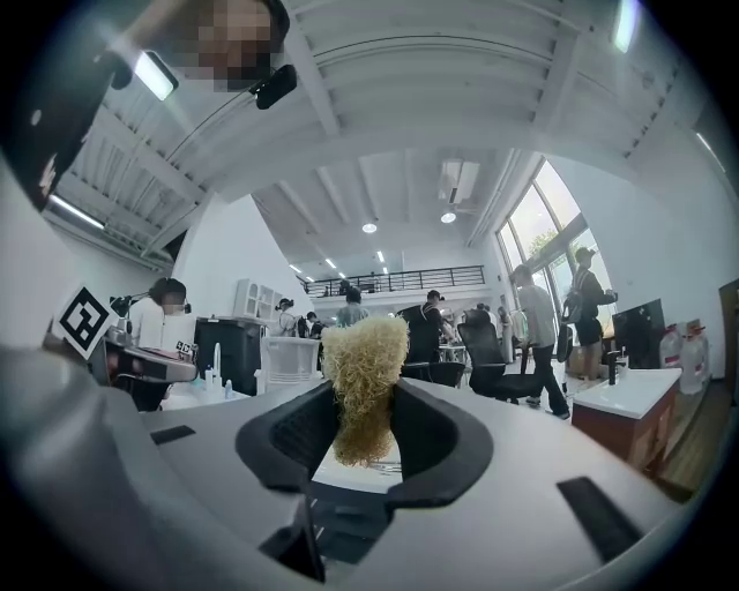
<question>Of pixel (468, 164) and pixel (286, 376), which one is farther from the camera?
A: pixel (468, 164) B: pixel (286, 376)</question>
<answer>A: pixel (468, 164)</answer>
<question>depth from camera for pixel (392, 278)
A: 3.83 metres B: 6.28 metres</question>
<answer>B: 6.28 metres</answer>
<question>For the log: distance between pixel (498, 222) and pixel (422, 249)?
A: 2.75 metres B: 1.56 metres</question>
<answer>A: 2.75 metres</answer>
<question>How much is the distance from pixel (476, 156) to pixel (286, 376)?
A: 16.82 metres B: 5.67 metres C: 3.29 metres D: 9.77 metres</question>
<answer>B: 5.67 metres</answer>
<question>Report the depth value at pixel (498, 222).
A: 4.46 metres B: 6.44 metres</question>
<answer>A: 4.46 metres</answer>
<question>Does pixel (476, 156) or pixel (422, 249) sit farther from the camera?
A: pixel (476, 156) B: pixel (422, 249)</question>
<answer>B: pixel (422, 249)</answer>
